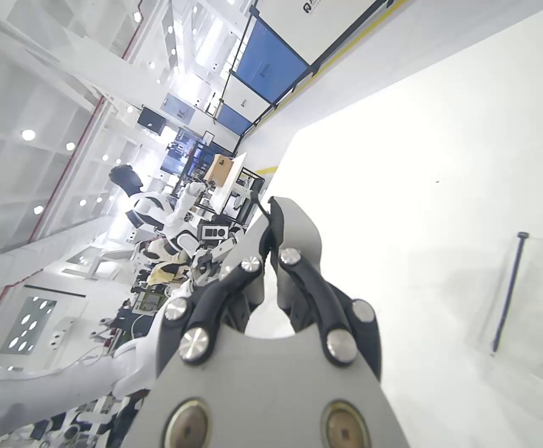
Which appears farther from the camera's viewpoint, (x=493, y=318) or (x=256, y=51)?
(x=256, y=51)

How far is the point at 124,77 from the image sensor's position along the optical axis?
3605 millimetres

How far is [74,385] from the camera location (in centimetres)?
43.1

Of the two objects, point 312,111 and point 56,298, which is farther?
point 56,298

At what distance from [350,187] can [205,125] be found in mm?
4916

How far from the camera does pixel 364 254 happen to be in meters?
0.290

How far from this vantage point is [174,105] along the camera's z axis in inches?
163.34

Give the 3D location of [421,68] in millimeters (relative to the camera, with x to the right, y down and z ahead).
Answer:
(923, -920, 1218)

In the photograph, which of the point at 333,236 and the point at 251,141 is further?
the point at 251,141

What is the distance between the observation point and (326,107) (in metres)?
2.049

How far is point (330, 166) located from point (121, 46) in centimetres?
581.3

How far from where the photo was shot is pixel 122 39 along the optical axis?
3.840 m

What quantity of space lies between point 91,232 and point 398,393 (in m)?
6.125

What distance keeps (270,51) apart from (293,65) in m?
0.364

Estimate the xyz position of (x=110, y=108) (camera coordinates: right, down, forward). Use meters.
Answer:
(-3.590, -2.291, 4.098)

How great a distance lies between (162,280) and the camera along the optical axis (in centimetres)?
279.4

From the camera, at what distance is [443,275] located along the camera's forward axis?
204mm

